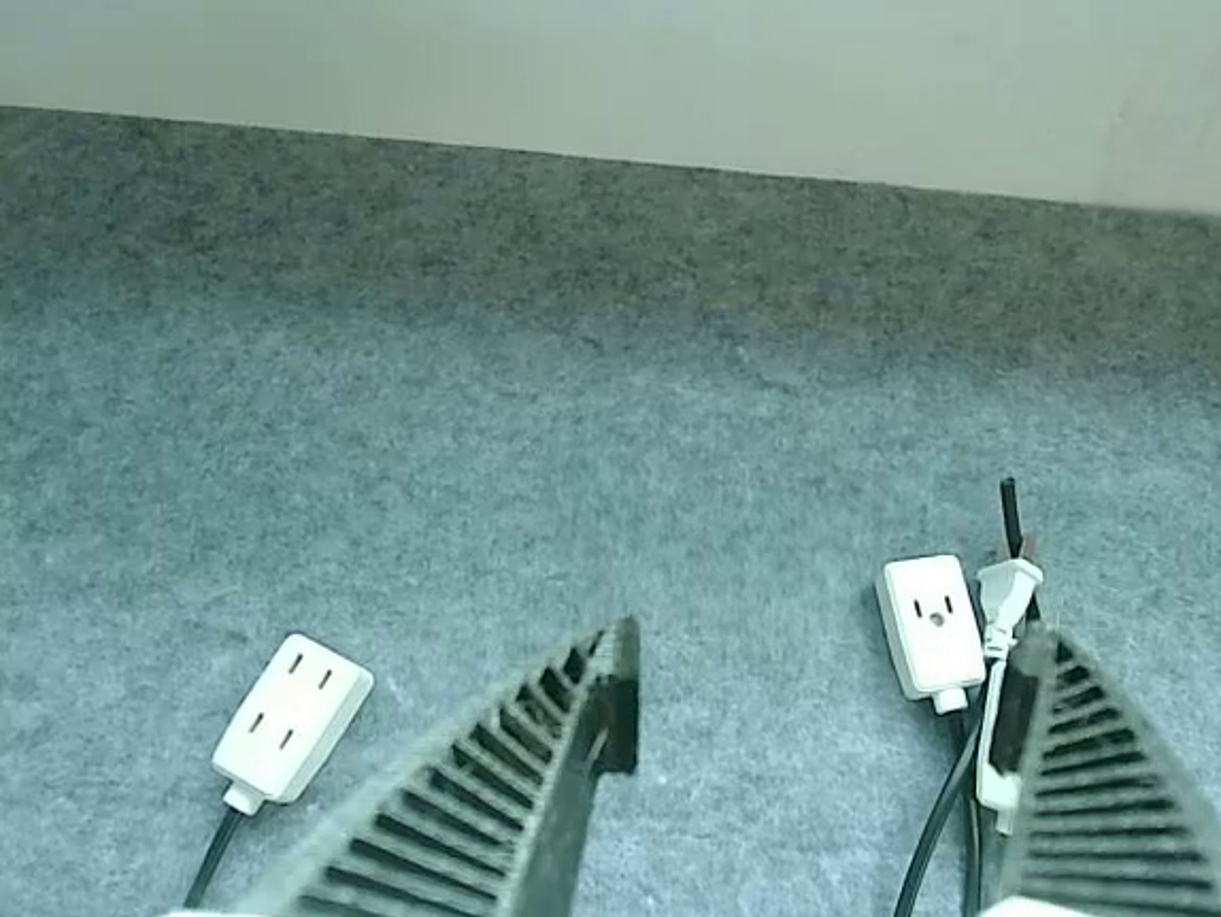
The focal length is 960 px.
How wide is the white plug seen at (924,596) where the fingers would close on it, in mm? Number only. 32
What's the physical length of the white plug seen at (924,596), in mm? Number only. 54
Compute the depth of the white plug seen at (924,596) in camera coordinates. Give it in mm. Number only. 354
